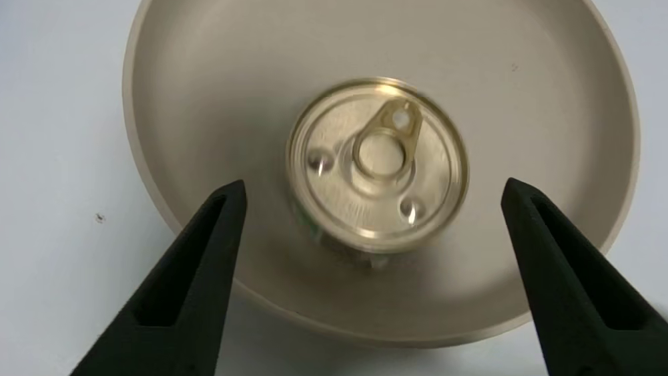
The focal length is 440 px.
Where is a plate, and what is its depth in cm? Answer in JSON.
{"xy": [205, 49], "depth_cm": 20.1}
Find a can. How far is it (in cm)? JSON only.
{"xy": [378, 163], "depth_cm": 16.5}
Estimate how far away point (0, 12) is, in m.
0.201
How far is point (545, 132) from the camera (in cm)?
21.6
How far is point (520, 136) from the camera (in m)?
0.216
